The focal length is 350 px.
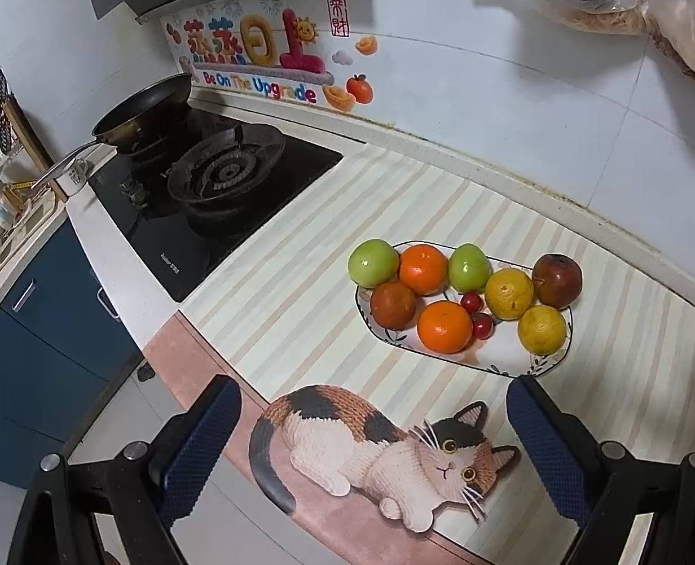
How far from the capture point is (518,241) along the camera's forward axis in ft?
1.573

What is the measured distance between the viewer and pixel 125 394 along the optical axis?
1268 mm

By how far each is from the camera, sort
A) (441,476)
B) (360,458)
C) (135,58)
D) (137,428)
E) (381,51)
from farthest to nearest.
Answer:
1. (137,428)
2. (135,58)
3. (381,51)
4. (360,458)
5. (441,476)

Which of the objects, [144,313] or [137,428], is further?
[137,428]

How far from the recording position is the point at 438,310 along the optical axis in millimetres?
376

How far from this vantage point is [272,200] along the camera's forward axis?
597mm

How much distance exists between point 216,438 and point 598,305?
50.0 centimetres

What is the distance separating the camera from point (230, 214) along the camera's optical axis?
0.588 meters

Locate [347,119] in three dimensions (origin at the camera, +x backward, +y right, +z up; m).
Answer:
(-0.654, -0.004, 0.332)

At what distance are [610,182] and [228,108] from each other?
95.9cm

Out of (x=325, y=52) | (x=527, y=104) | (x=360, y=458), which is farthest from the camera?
(x=325, y=52)

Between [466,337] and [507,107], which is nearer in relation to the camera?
[466,337]

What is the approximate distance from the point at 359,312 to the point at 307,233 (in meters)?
0.167

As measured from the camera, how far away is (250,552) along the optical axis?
0.886m

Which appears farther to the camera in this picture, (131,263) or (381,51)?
(131,263)

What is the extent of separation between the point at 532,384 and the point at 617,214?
0.481 meters

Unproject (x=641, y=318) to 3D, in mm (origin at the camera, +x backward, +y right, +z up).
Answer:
(-373, 432, -55)

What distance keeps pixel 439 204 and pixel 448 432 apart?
0.354m

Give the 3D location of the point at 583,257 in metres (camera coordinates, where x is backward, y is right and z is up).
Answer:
(-0.446, 0.364, 0.038)

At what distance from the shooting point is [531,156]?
0.452m

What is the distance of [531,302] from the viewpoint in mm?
369

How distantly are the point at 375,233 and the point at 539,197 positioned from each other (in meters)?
0.273

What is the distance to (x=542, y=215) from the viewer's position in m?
0.501
